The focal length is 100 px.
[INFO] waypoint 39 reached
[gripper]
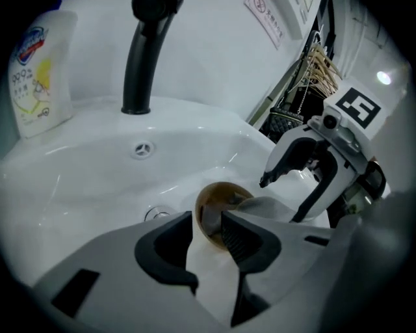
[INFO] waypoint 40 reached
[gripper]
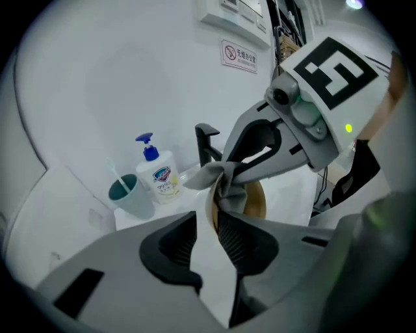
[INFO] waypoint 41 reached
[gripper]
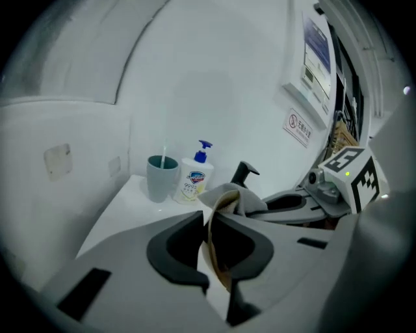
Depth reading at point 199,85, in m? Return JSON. {"answer_m": 0.281}
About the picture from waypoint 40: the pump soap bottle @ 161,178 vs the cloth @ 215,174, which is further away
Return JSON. {"answer": "pump soap bottle"}
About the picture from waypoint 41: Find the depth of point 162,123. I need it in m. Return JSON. {"answer_m": 0.310}
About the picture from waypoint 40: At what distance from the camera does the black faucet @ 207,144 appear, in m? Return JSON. {"answer_m": 0.275}
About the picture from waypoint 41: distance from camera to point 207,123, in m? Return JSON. {"answer_m": 0.332}
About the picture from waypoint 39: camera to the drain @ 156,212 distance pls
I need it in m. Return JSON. {"answer_m": 0.152}
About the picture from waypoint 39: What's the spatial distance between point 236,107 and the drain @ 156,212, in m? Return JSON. {"answer_m": 0.417}
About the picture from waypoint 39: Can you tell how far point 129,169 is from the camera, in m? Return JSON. {"answer_m": 0.117}
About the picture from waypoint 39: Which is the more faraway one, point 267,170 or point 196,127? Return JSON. {"answer": "point 196,127"}
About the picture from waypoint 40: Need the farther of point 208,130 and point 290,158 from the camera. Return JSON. {"answer": "point 208,130"}
